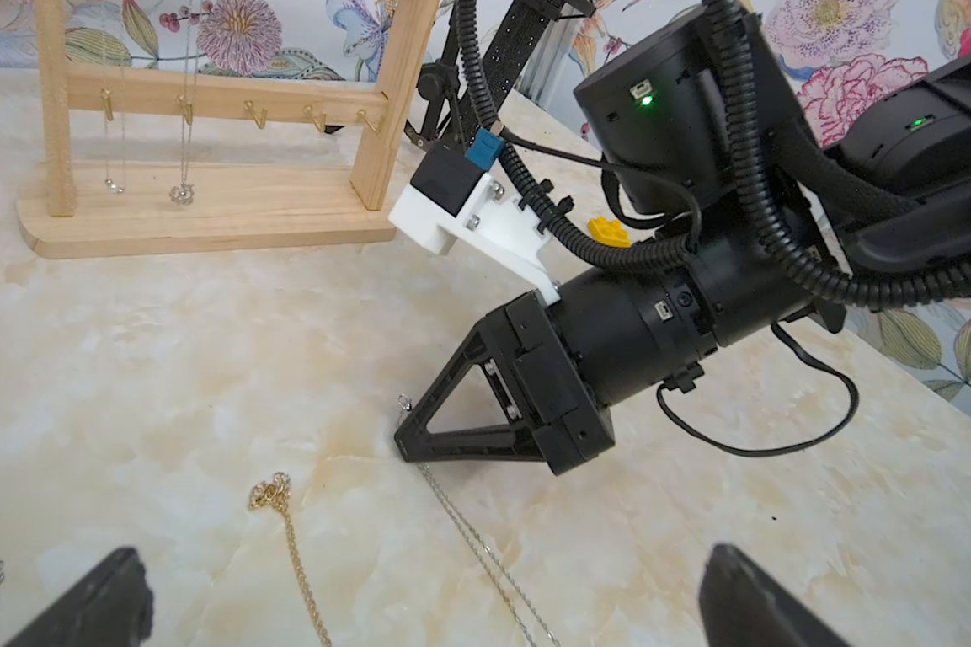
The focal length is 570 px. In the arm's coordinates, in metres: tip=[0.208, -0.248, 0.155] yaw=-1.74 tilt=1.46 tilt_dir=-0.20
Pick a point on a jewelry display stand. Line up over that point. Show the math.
Jewelry display stand: pixel (258, 204)
Where the gripper would land: below the picture
Error right in the picture ≈ -0.089 m
Error up in the picture ≈ 0.308 m
Picture right, in the arm's axes = (cos(yaw), sin(yaw)) = (cos(-1.74), sin(-1.74)) = (-0.168, -0.986)
Picture up, in the arm's axes = (-sin(yaw), cos(yaw)) = (0.986, -0.168)
Move = error right × picture right + error up × picture up = -0.089 × (-0.168, -0.986) + 0.308 × (0.986, -0.168) = (0.319, 0.036) m
New position = tip + move = (0.208, -0.248) + (0.319, 0.036) = (0.527, -0.212) m
Distance to move = √(0.319² + 0.036²) = 0.321 m
Lined up before moving (within 0.02 m)? 0.321 ≥ 0.02, so no
